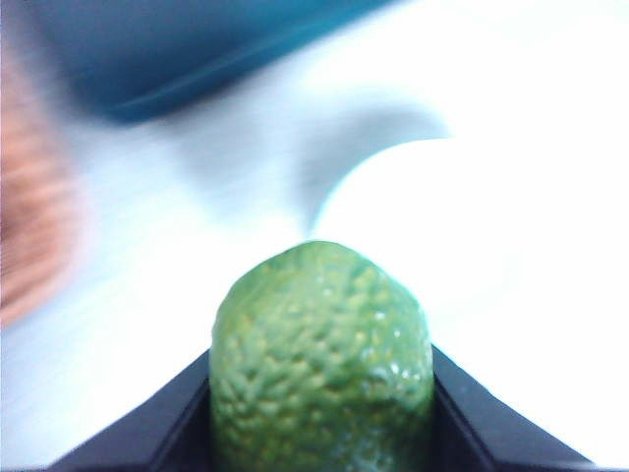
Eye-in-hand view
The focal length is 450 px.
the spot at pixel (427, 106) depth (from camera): 11 in
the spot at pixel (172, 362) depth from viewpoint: 10 in
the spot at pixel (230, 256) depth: 10 in
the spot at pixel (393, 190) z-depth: 11 in
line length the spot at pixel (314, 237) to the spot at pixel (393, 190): 2 in
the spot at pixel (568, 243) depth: 12 in
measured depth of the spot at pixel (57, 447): 10 in
